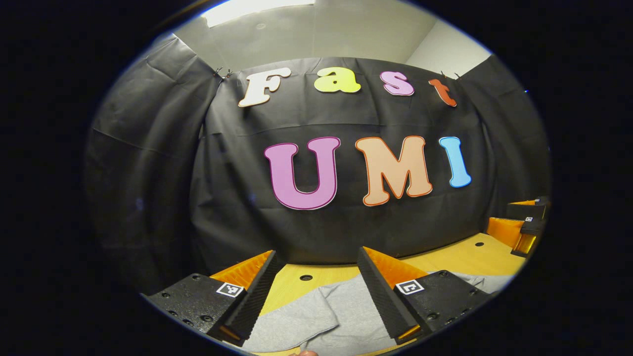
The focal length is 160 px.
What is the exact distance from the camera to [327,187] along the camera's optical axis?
620 millimetres

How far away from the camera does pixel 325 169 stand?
62.0 cm

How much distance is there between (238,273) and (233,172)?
656 millimetres

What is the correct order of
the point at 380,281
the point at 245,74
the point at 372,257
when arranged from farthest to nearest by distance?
the point at 245,74, the point at 372,257, the point at 380,281

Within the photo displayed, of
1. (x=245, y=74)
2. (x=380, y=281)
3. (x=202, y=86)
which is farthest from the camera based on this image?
(x=245, y=74)

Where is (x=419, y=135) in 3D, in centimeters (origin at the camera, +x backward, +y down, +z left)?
(-61.5, -24.9, -49.6)

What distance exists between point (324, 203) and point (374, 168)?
10.18 inches

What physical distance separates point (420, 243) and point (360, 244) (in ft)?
1.00

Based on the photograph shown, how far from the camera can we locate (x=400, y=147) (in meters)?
0.62

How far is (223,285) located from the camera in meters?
0.06

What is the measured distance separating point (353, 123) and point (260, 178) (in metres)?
0.49

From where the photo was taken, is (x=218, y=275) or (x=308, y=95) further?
(x=308, y=95)

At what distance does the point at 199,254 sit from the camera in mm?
547

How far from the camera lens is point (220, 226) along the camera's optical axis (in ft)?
2.00

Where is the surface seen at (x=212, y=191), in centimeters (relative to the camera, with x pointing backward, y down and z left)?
(-62.0, 5.4, 47.9)

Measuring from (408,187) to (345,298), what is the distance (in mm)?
551

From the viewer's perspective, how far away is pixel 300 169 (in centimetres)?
64.3

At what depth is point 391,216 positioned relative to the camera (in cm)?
60.9

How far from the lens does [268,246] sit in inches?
25.78

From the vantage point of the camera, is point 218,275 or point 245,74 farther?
point 245,74

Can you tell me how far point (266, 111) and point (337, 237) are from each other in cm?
73.6

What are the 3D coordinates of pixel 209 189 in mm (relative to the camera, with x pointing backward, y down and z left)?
(-617, 46, 496)
